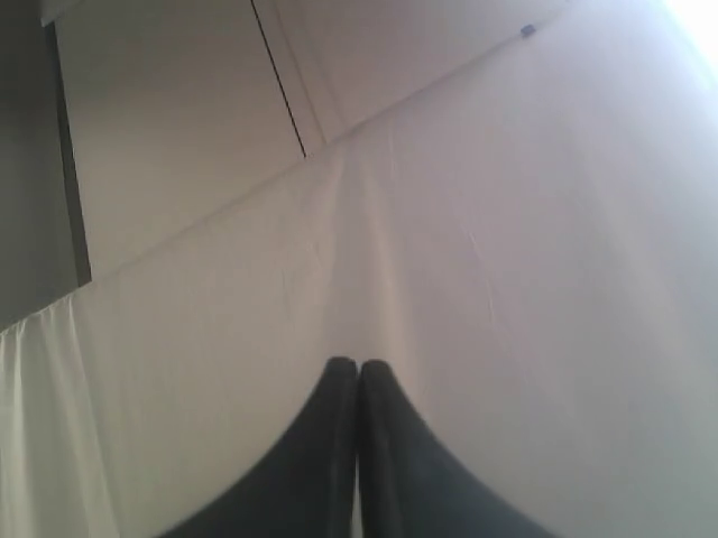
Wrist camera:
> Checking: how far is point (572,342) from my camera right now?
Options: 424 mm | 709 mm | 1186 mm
424 mm
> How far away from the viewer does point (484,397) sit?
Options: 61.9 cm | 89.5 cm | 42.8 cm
42.8 cm
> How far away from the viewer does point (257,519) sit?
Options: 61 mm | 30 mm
61 mm
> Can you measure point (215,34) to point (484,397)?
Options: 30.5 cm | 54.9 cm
54.9 cm
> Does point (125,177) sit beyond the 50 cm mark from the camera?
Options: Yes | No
Yes
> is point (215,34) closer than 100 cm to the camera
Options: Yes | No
Yes
